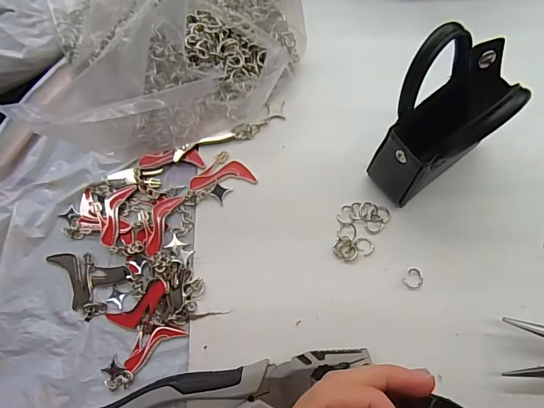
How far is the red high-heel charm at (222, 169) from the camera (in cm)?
28.8
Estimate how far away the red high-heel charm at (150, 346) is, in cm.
27.2
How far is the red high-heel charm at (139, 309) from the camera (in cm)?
27.2
